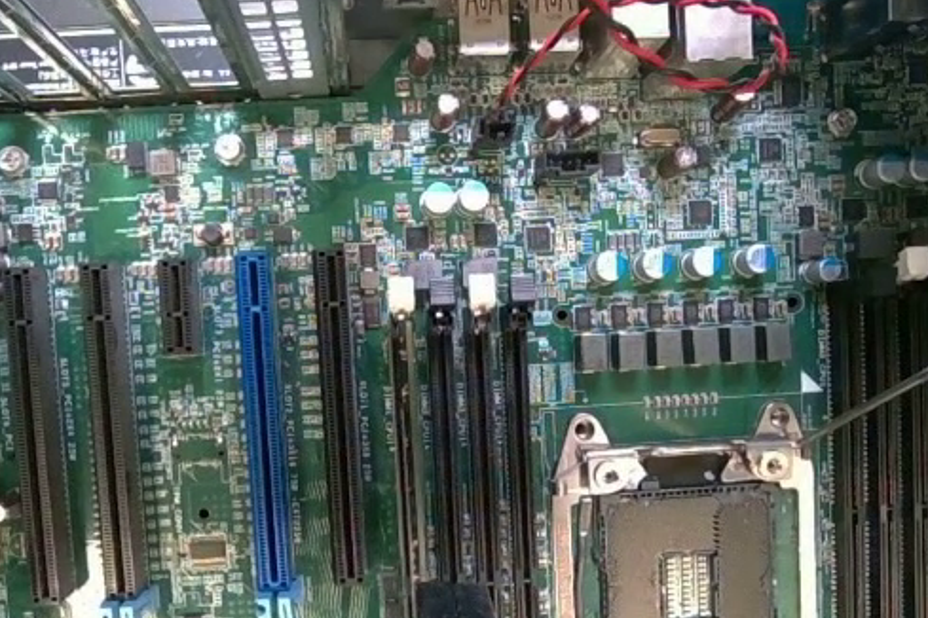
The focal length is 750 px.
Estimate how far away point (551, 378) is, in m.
0.21
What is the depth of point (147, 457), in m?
0.21
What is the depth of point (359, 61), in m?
0.20
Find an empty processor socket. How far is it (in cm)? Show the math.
Pixel: (691, 577)
Edges: (603, 586), (770, 582)
Span in pixels = √((770 − 603)² + (586 − 582)²) = 167 px
Actual span ≈ 4.9 cm
Distance = focal length × actual span / span in pixels = 750 × 4.9 / 167 = 22.0 cm
